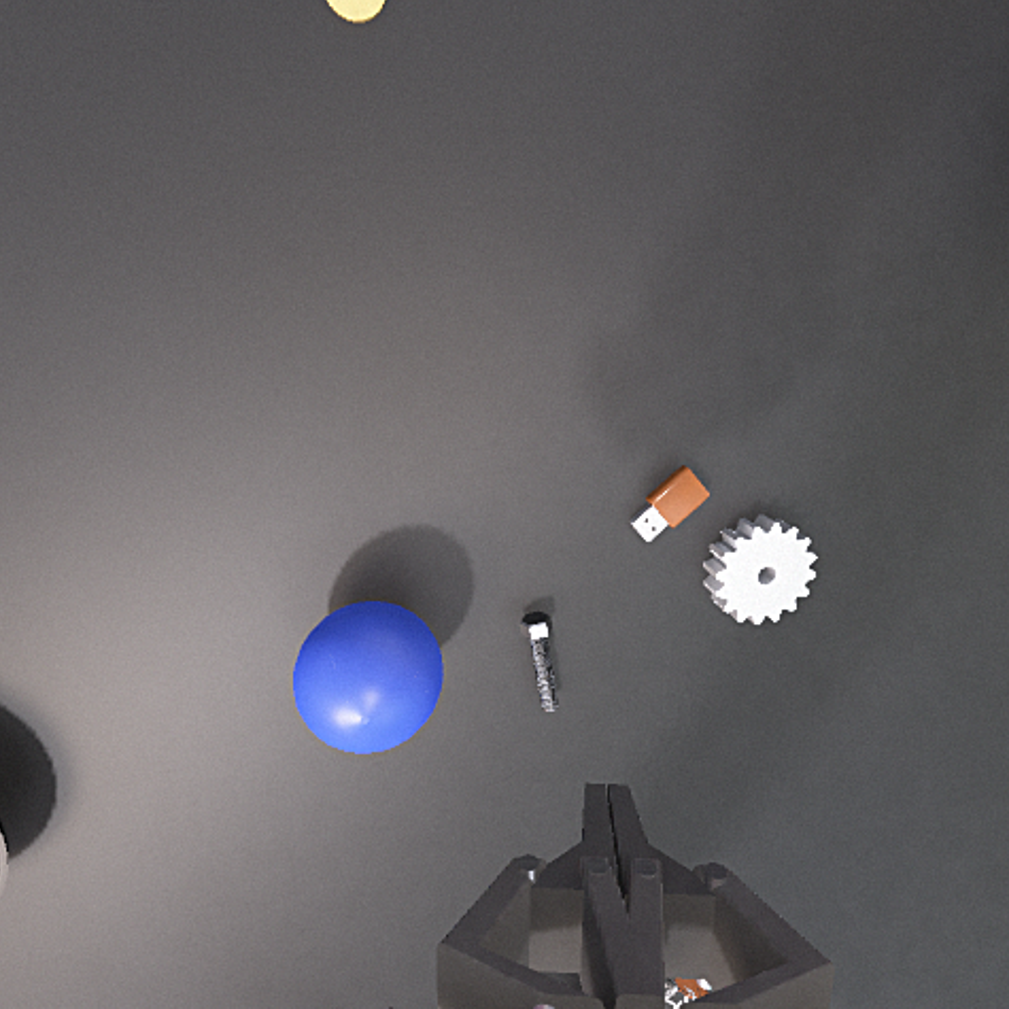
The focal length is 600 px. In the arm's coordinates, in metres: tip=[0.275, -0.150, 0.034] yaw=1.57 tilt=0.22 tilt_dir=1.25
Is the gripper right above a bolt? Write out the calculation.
Bolt: at (540, 655)
Going straight down, the gripper lands at: (534, 635)
Offset right in the image ≈ 0.003 m
Offset up in the image ≈ -0.012 m
Image right, in the arm's axes = (cos(yaw), sin(yaw)) = (cos(1.57), sin(1.57)) = (0.001, 1.000)
Image up, in the arm's axes = (-sin(yaw), cos(yaw)) = (-1.000, 0.001)
Move = offset right · image right + offset up · image up = 0.003 · (0.001, 1.000) + (-0.012) · (-1.000, 0.001) = (0.012, 0.003) m
Goal = tip + move = (0.275, -0.150) + (0.012, 0.003) = (0.287, -0.147) m
Length of the move = √(0.012² + 0.003²) = 0.012 m
Lined up (within 0.02 m)? 0.012 < 0.02, so yes
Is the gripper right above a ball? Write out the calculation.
Ball: at (368, 676)
Going straight down, the gripper lands at: (534, 635)
Offset right in the image ≈ -0.067 m
Offset up in the image ≈ 0.012 m (measured parallel to the ground, though from here the point appears below the landing spot)
Image right, in the arm's axes = (cos(yaw), sin(yaw)) = (cos(1.57), sin(1.57)) = (0.001, 1.000)
Image up, in the arm's axes = (-sin(yaw), cos(yaw)) = (-1.000, 0.001)
Move = offset right · image right + offset up · image up = -0.067 · (0.001, 1.000) + 0.012 · (-1.000, 0.001) = (-0.012, -0.067) m
Goal = tip + move = (0.275, -0.150) + (-0.012, -0.067) = (0.263, -0.217) m
Length of the move = √((-0.012)² + (-0.067)²) = 0.068 m
Lined up (within 0.02 m)? 0.068 ≥ 0.02, so no
